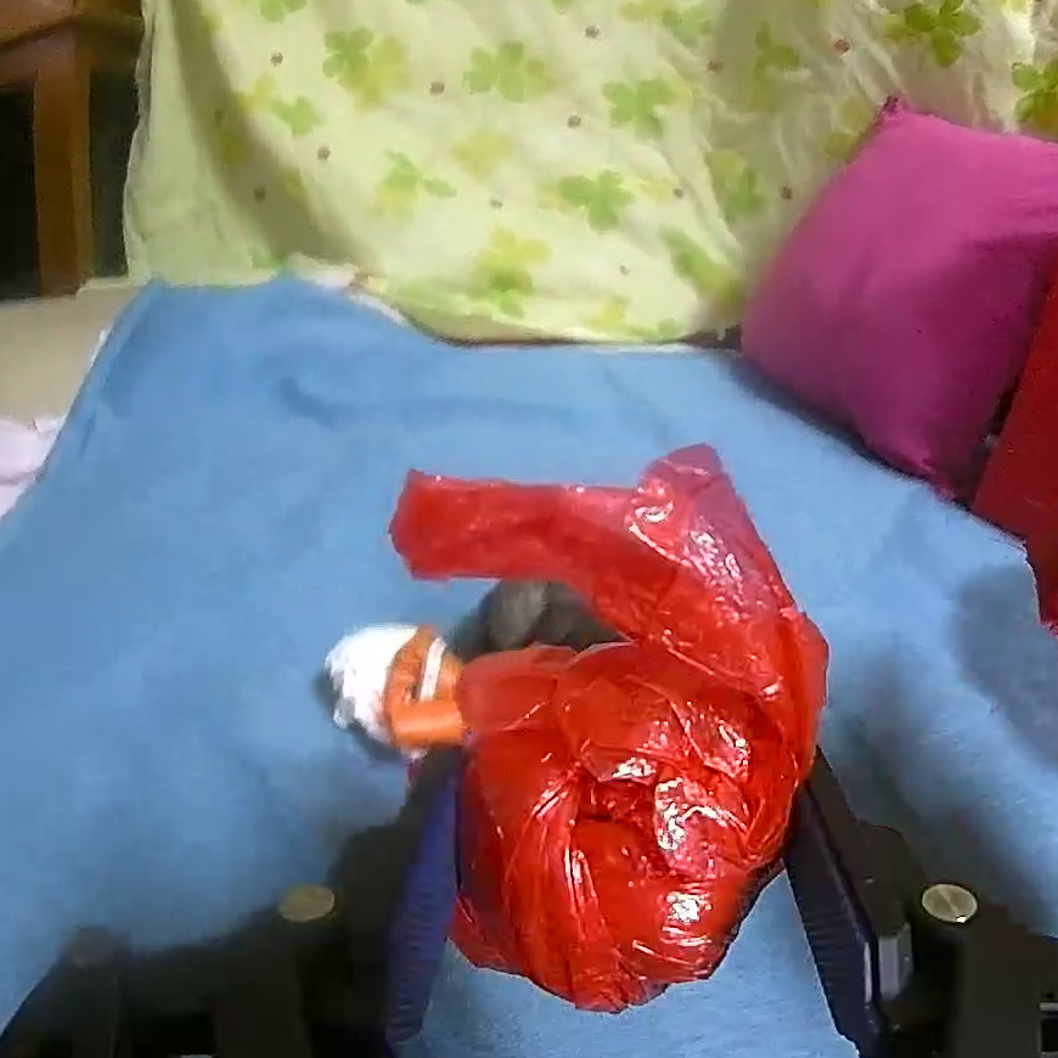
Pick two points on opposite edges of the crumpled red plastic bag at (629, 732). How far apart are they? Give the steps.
Actual span: about 5.3 cm
Edge pixels: (463, 748), (819, 714)
Span in the image = sqrt((819 - 463)^2 + (748 - 714)^2) = 358 px
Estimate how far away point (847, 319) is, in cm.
62.2
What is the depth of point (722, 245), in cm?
97.1
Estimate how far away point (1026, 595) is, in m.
0.466
